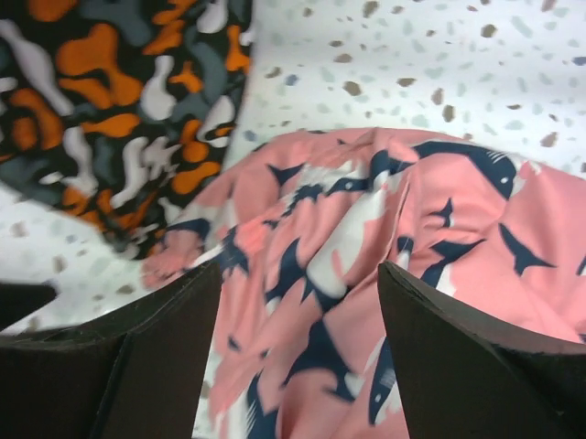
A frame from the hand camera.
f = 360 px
**Question:** Relative to the camera, is pixel (125, 73) farther off than pixel (404, 228)?
**Answer:** Yes.

**Question:** Work out how far pixel (293, 118) is from the camera's viewpoint. Give it in cm. No need to be exact.
**Answer:** 41 centimetres.

**Question:** In terms of distance to the camera, which is greater: pixel (531, 73) or pixel (361, 256)?
**Answer:** Pixel (531, 73).

**Question:** Who's closer to the camera, pixel (252, 64) or pixel (155, 108)?
**Answer:** Pixel (155, 108).

**Question:** How much is the distance from pixel (155, 108) to pixel (531, 73)? Give it in cm. No need to be exact.
**Answer:** 41 centimetres.

